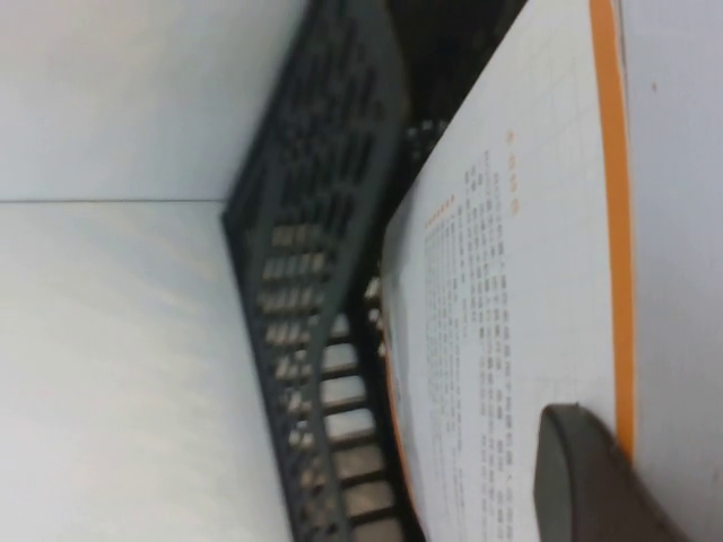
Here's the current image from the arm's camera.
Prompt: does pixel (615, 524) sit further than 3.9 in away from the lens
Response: no

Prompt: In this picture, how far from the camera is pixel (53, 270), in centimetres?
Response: 47.0 cm

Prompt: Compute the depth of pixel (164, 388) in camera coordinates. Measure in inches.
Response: 18.3 in

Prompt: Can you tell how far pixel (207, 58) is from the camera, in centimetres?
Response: 35.4 cm

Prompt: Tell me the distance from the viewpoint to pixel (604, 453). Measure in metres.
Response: 0.091 m

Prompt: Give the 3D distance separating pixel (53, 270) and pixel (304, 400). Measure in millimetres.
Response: 212 mm

